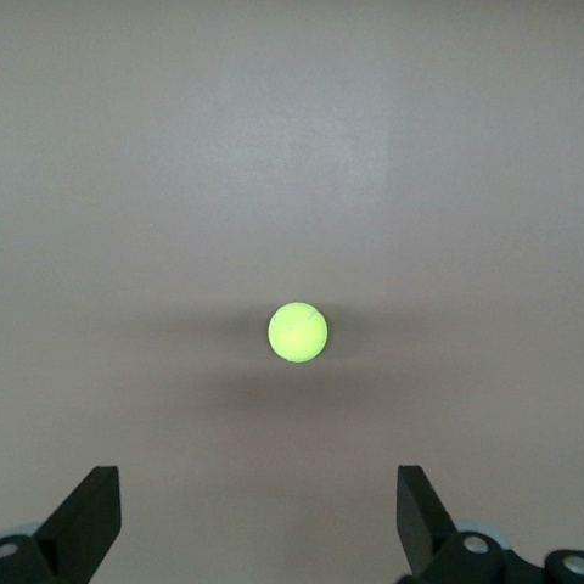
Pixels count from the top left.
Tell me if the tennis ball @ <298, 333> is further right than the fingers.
yes
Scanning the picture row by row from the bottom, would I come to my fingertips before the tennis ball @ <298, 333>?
Yes.
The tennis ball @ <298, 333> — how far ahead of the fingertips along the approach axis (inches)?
Estimated 13 in.
